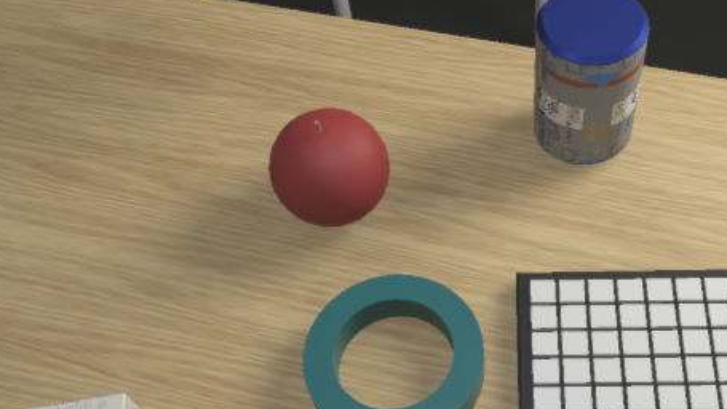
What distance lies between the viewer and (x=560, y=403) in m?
0.523

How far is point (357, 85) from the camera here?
0.720 meters

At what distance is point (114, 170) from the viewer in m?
0.703

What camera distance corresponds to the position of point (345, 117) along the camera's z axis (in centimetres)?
60.7

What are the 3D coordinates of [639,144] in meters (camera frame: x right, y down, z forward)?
(0.206, -0.045, 0.647)

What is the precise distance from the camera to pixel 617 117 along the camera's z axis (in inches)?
23.71

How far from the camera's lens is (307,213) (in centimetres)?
60.4

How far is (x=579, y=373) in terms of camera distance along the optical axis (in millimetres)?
532

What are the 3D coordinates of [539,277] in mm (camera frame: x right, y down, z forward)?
(116, 48, 579)

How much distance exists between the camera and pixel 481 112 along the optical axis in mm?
686

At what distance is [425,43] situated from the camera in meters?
0.736
